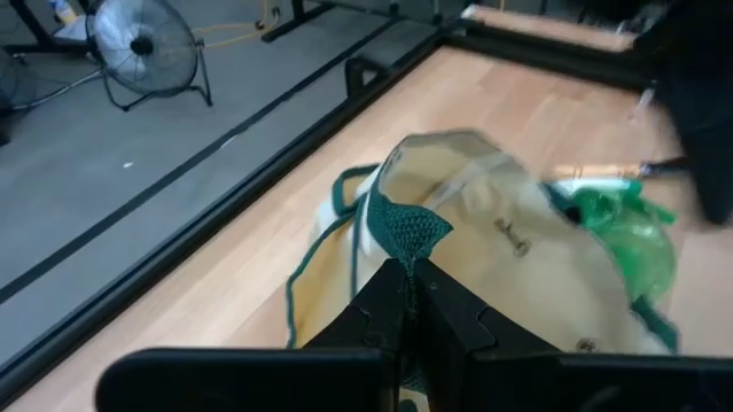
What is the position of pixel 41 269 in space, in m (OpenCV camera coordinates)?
(-1.261, 0.245, 1.439)

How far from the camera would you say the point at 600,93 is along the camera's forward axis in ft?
1.643

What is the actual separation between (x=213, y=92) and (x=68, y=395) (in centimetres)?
222.4

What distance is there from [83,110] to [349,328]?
278.4 cm

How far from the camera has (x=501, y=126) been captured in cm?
46.6

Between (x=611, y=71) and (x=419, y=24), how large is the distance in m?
2.410

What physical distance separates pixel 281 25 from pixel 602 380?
316.2cm

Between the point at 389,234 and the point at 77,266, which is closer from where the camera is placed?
the point at 389,234

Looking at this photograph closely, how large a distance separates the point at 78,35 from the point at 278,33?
4.514 ft

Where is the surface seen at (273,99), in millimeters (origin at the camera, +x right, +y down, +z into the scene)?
(-529, -609, 2128)

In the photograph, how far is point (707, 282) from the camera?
0.306 metres

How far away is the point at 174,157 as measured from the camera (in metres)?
1.841

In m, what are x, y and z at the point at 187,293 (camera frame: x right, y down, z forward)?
(-0.162, 0.079, 0.336)

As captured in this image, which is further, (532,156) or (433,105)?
(433,105)

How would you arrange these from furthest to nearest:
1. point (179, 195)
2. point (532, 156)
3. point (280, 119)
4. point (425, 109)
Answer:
point (280, 119), point (179, 195), point (425, 109), point (532, 156)

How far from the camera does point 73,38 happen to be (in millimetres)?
2586

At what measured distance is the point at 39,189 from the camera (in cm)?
176.2

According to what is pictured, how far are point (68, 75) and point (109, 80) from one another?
1.714ft

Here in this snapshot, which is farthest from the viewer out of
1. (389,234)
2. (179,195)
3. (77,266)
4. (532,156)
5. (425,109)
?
(179,195)

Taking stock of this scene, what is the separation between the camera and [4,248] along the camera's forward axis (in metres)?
1.528

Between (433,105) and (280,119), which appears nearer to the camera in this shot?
(433,105)

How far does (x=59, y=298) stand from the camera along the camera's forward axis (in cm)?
134.6

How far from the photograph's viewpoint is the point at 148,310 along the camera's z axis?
1.073ft
